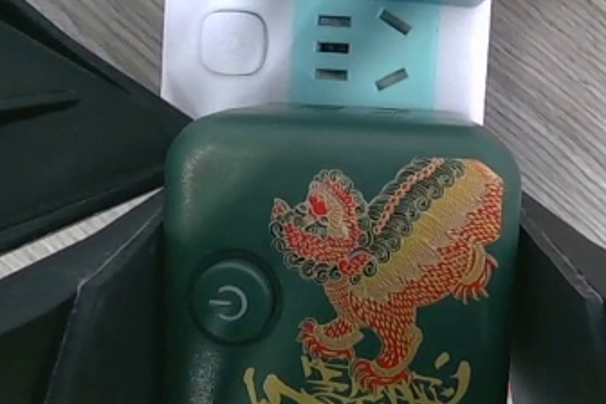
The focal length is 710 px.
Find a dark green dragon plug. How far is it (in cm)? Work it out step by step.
Position in the image: (352, 229)
Opposite edges: (169, 279), (509, 304)
Size in the image = sqrt((509 - 169)**2 + (304 - 279)**2) = 341 px
Real size ~ 5.2 cm
Depth = focal length * real size / size in the image = 710 * 5.2 / 341 = 10.8 cm
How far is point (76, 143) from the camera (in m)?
0.138
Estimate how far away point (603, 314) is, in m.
0.083
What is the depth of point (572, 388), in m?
0.093
